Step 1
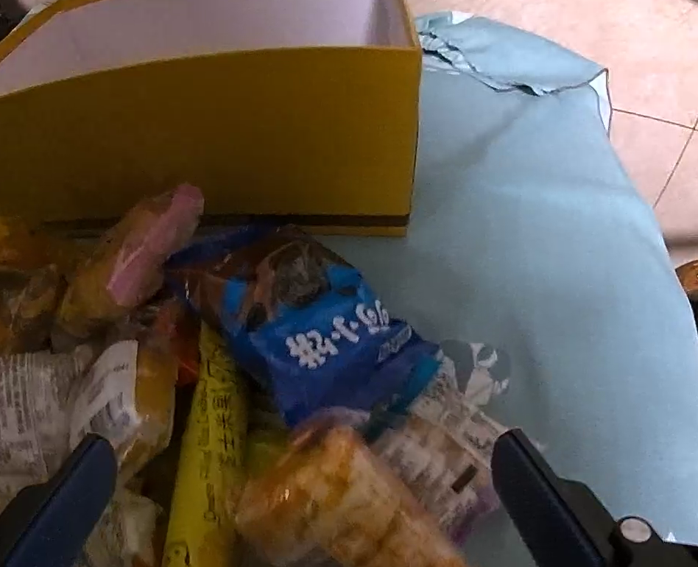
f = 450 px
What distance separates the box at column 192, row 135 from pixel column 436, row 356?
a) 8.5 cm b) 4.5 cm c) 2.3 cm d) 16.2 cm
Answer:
d) 16.2 cm
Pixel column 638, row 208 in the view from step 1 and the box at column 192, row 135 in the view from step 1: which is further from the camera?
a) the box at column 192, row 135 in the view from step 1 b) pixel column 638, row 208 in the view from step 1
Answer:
b) pixel column 638, row 208 in the view from step 1
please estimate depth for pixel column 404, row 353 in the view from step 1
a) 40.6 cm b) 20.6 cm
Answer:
b) 20.6 cm
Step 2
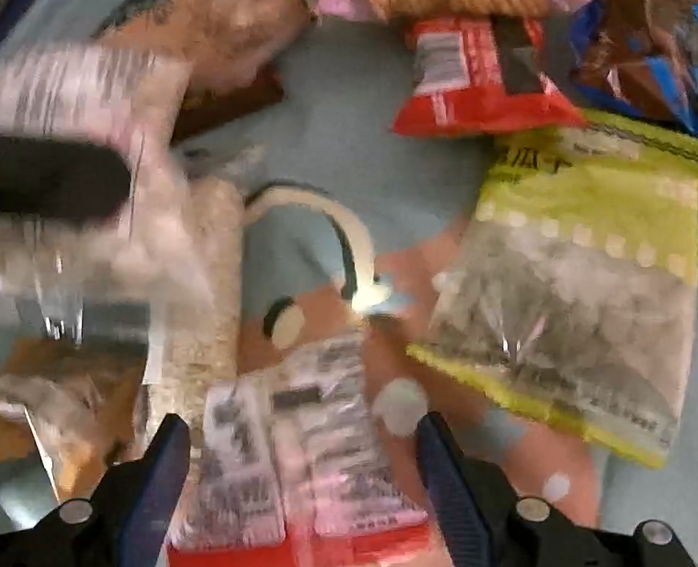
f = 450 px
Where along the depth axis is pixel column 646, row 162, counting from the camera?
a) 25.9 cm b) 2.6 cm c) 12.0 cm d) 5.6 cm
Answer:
c) 12.0 cm
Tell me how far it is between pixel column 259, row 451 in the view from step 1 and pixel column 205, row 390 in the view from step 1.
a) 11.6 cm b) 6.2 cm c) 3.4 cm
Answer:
c) 3.4 cm
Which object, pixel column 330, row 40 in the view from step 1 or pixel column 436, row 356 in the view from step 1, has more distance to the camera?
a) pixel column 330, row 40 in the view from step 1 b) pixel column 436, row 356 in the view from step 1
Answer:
a) pixel column 330, row 40 in the view from step 1
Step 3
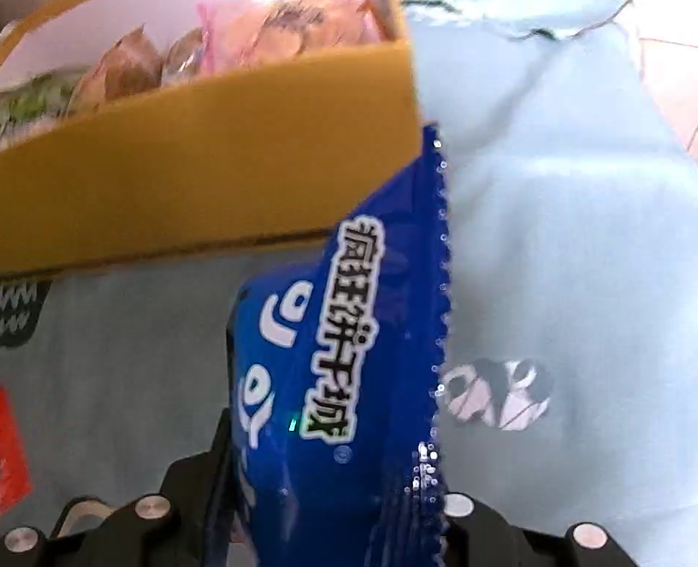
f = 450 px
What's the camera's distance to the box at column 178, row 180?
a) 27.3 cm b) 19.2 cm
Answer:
b) 19.2 cm
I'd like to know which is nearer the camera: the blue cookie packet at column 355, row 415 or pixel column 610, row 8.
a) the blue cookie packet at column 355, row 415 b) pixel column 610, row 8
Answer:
a) the blue cookie packet at column 355, row 415
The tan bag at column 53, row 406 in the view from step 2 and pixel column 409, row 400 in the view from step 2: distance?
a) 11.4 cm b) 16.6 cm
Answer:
a) 11.4 cm
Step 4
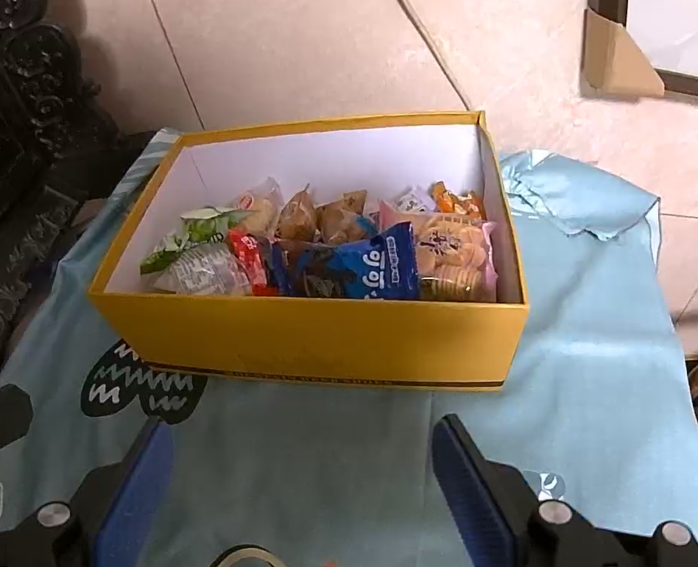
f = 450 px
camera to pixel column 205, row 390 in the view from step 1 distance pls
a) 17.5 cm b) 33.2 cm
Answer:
a) 17.5 cm
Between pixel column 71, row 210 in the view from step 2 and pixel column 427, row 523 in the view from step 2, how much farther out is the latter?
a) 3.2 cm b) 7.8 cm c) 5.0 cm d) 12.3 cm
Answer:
a) 3.2 cm
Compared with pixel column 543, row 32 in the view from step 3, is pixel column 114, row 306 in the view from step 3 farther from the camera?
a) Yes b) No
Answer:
b) No
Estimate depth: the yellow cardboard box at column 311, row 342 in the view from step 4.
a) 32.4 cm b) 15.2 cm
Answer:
a) 32.4 cm
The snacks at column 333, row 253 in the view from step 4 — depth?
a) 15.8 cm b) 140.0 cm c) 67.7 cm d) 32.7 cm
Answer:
d) 32.7 cm
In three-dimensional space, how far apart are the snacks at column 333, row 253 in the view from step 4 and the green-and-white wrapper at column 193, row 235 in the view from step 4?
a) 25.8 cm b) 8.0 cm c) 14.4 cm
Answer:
c) 14.4 cm
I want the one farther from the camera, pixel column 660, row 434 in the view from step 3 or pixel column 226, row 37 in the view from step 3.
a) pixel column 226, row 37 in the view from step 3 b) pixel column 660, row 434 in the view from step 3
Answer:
a) pixel column 226, row 37 in the view from step 3
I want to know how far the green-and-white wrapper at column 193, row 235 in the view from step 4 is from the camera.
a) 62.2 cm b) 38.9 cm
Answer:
b) 38.9 cm
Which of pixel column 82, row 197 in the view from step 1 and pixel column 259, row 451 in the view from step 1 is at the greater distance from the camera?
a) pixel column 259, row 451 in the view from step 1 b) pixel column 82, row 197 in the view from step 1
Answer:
b) pixel column 82, row 197 in the view from step 1
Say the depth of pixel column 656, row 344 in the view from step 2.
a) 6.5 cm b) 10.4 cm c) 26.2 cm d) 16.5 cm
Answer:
b) 10.4 cm
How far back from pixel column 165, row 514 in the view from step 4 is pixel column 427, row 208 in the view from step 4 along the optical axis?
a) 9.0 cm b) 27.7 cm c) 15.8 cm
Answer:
a) 9.0 cm
